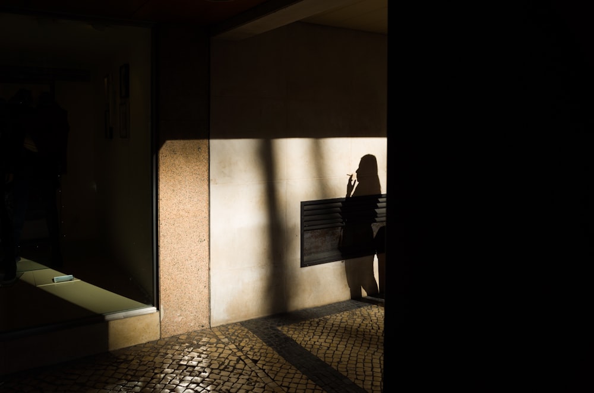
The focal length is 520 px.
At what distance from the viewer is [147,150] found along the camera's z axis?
508 cm

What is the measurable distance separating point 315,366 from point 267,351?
55 cm

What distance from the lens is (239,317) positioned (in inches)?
221

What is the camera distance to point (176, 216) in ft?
16.8

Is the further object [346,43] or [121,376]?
[346,43]

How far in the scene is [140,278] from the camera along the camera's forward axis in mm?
5223

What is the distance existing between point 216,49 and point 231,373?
9.98ft

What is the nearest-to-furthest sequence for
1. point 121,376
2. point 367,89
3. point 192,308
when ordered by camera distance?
1. point 121,376
2. point 192,308
3. point 367,89

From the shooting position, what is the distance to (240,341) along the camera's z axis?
508cm

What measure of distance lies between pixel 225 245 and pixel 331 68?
7.75 feet

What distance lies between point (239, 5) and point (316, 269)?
3.14m

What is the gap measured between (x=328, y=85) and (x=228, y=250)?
2.20 metres

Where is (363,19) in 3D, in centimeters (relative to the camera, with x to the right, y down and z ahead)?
(73, -192, 569)

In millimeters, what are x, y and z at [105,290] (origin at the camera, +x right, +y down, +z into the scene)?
(-1855, 906, 5070)

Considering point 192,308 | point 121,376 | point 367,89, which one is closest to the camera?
point 121,376

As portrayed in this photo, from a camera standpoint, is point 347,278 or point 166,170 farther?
point 347,278

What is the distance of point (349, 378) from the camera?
169 inches

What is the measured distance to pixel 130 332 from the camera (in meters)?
4.95

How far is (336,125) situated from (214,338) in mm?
2736

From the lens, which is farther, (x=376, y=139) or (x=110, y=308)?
(x=376, y=139)

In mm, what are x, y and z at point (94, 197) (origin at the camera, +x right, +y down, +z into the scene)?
(-1844, 8, 4773)

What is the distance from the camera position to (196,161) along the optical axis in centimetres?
517

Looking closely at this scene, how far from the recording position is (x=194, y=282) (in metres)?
5.28
